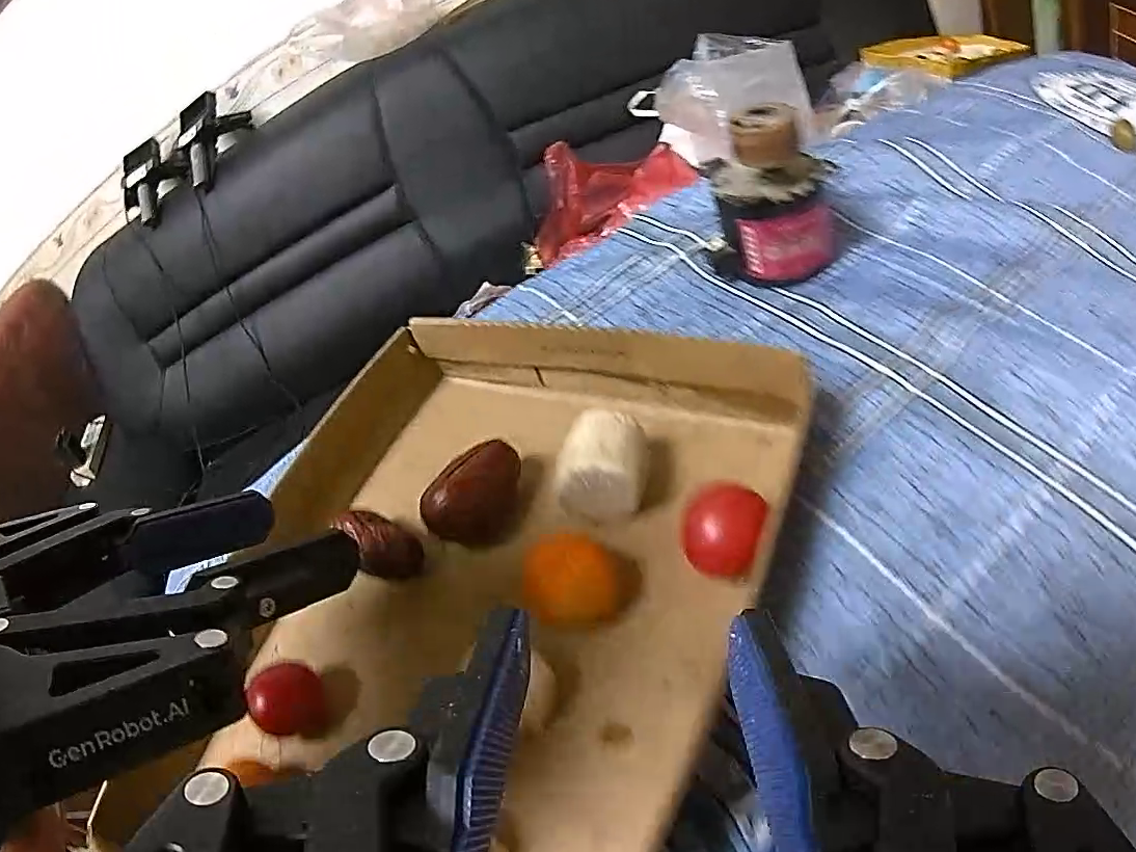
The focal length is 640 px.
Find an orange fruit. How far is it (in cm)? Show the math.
Position in the image: (573, 577)
Endpoints: (522, 579), (627, 579)
Apparent span = 627 - 522 = 105 px
Physical span ≈ 3.5 cm
Distance = focal length * physical span / apparent span = 640 * 3.5 / 105 = 21.3 cm
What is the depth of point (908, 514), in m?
0.212
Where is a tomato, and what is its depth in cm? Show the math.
Position in the image: (723, 521)
Endpoints: (707, 575), (734, 484)
Apparent span = sqrt((734 - 707)^2 + (575 - 484)^2) = 95 px
Physical span ≈ 3.1 cm
Distance = focal length * physical span / apparent span = 640 * 3.1 / 95 = 20.9 cm
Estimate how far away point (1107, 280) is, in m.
0.242
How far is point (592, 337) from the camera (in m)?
0.263
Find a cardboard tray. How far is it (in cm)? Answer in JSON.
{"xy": [596, 788], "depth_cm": 18.1}
